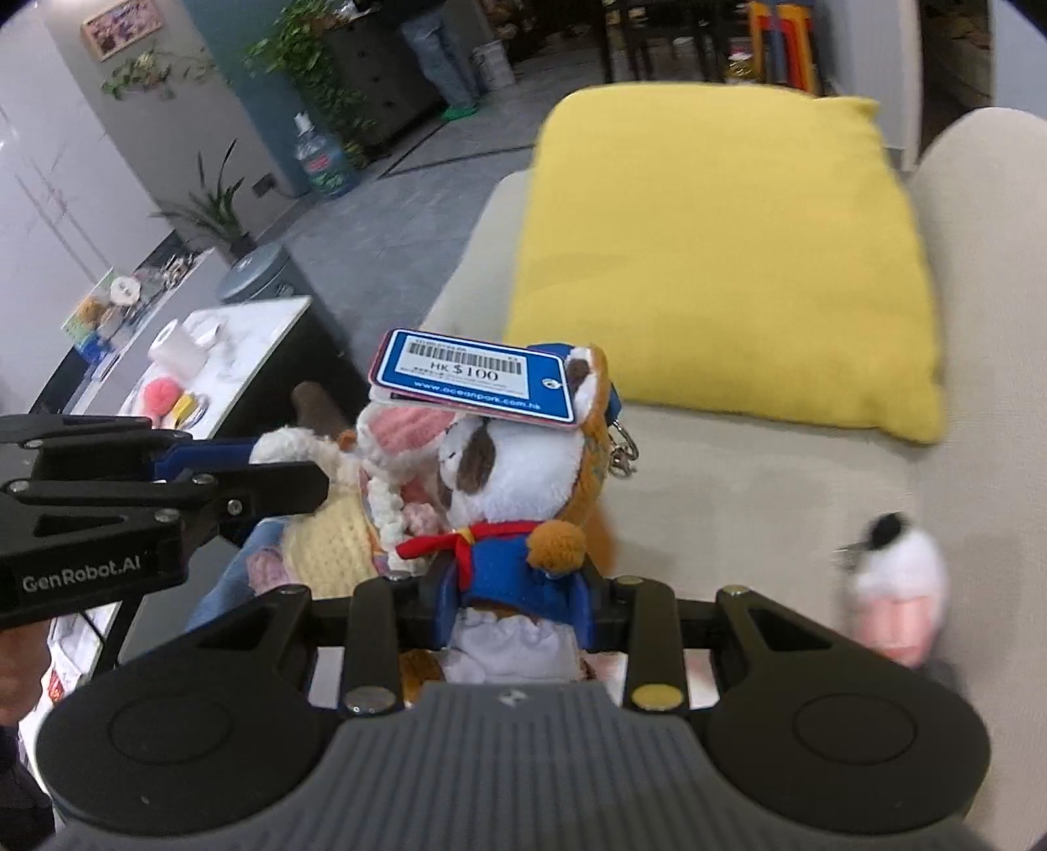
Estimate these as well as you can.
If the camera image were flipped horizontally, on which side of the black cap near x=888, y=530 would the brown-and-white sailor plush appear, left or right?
right
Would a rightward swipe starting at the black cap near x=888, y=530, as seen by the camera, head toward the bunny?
no
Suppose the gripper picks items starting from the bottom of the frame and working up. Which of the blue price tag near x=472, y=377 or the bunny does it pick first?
the bunny
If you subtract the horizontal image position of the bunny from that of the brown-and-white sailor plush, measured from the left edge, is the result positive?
yes
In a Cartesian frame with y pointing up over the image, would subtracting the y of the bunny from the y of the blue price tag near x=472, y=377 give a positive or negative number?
positive
